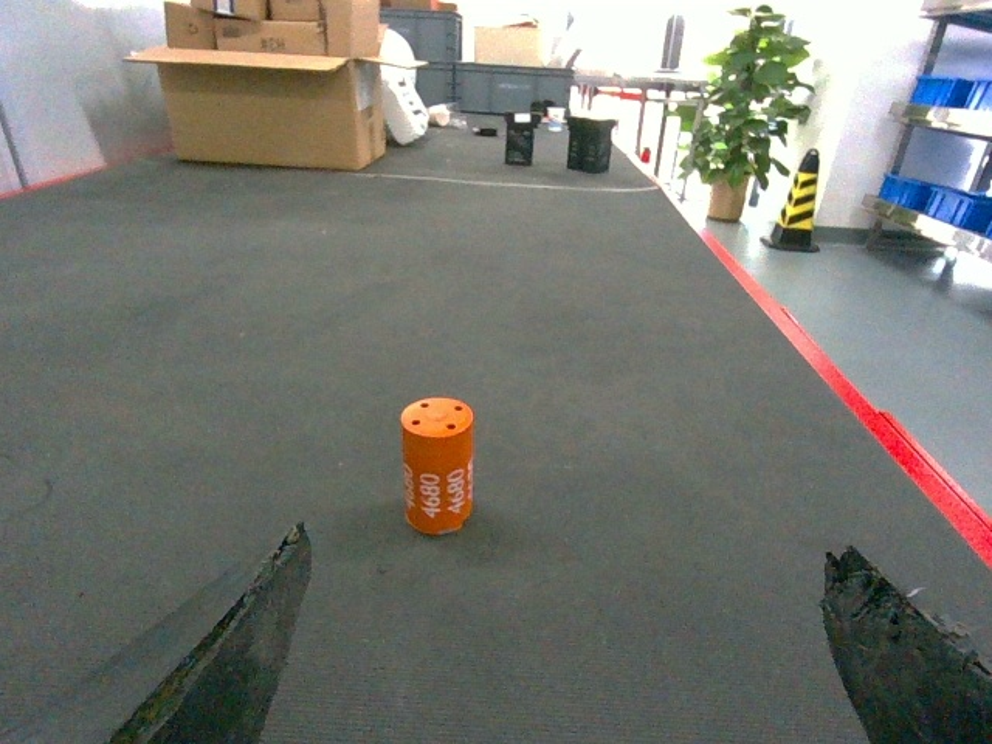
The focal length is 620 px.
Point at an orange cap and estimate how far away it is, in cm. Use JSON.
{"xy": [440, 464], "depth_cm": 36.8}
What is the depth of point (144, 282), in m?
0.728
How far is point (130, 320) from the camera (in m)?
0.645
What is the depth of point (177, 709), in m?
0.066
